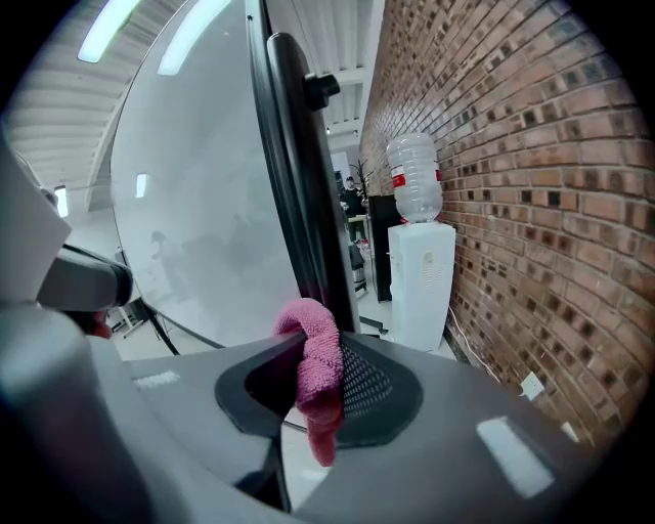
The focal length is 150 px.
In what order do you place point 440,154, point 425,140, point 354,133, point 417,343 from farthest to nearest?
point 354,133
point 417,343
point 440,154
point 425,140

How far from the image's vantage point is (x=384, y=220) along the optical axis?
1247mm

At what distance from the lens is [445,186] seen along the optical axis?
2.284ft

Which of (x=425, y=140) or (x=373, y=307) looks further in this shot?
(x=373, y=307)

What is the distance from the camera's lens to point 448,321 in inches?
34.73

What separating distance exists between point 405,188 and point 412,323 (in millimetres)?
758

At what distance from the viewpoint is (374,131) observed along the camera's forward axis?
1682mm

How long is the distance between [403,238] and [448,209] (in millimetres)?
410

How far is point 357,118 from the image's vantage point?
2401 mm

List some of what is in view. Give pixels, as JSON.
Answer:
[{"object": "pink cloth", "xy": [320, 375]}]

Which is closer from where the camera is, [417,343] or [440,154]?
[440,154]

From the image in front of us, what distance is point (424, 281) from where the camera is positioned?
70.6 cm

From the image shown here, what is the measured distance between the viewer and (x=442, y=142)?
587 millimetres

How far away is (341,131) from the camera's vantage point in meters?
2.64

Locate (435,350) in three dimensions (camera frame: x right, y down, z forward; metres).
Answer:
(0.794, 0.665, 0.877)

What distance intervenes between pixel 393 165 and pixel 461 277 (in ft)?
2.38

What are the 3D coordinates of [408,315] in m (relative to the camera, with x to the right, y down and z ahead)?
(0.482, 0.331, 0.798)

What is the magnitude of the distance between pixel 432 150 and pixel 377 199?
2.197ft
